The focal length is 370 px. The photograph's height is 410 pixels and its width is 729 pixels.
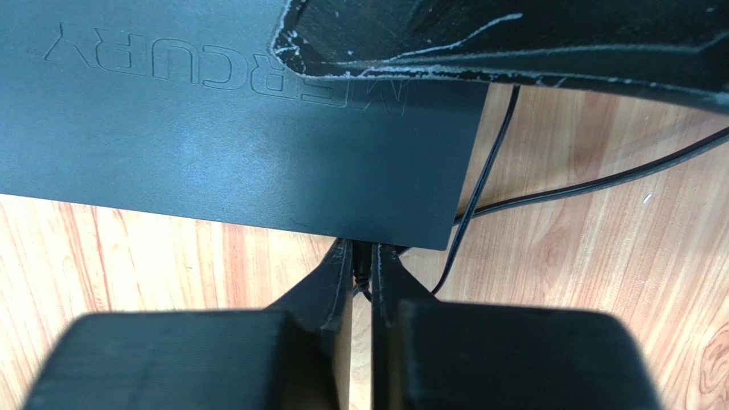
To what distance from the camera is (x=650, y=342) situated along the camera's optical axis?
7.01 inches

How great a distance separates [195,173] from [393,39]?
78 millimetres

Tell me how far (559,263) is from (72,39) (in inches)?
7.62

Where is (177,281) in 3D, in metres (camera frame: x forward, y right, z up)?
(0.159, -0.079, -0.034)

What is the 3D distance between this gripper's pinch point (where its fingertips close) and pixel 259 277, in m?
0.046

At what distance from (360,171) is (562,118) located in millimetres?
83

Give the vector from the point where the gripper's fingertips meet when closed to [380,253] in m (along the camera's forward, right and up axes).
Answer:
(-0.028, 0.007, 0.001)

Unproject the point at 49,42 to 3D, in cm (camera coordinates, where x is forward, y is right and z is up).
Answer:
(10.2, -8.7, 4.5)

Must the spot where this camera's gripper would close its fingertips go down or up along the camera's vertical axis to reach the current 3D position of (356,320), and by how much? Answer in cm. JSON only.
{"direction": "down", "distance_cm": 2.0}

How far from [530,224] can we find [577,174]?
0.027m

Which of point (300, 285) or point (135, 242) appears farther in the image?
point (135, 242)

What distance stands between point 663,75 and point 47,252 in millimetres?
206

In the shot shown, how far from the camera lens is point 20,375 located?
6.86 inches

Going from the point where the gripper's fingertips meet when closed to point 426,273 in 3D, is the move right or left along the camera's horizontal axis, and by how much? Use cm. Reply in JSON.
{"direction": "right", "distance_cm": 3.0}

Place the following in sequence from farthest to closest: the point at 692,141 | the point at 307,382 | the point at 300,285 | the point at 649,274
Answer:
the point at 649,274 > the point at 692,141 > the point at 300,285 > the point at 307,382

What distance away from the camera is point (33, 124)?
0.109 metres

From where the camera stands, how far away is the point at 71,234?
0.150 m

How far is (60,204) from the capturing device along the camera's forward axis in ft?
0.477

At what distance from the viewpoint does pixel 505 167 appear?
145 mm

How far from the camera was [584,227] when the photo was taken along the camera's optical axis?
0.155 metres

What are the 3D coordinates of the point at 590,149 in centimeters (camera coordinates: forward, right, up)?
(14.3, 9.1, 2.1)

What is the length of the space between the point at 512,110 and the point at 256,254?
11.7cm

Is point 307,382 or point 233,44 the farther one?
point 233,44

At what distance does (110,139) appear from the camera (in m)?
0.112

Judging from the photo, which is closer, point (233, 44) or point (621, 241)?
point (233, 44)

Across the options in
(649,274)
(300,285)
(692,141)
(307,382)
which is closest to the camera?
(307,382)

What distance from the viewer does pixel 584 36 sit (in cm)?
6.1
